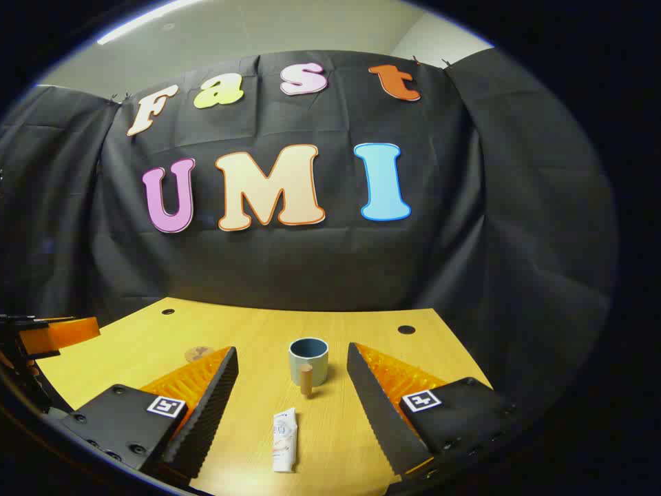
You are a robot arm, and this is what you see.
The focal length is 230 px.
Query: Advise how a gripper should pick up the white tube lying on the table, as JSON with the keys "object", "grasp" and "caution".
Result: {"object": "white tube", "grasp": "close the fingers across its narrow width, near the middle", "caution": "squeeze gently so the contents are not forced out"}
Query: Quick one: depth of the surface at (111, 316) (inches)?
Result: Roughly 27.6 in
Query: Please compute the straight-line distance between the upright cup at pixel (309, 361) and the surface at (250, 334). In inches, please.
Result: Roughly 11.0 in
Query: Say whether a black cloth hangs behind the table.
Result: Yes, a black cloth hangs behind the table.
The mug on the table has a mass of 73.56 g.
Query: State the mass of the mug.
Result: 73.56 g
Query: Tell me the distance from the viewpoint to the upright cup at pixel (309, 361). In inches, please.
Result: Roughly 13.3 in
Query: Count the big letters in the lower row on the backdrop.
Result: There are three letters in the lower row.
